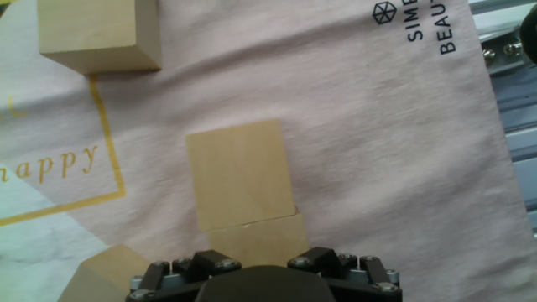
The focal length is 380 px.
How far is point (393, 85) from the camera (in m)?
0.292
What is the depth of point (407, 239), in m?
0.286
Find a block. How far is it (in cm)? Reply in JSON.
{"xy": [99, 33], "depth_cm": 23.4}
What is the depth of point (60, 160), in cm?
28.6
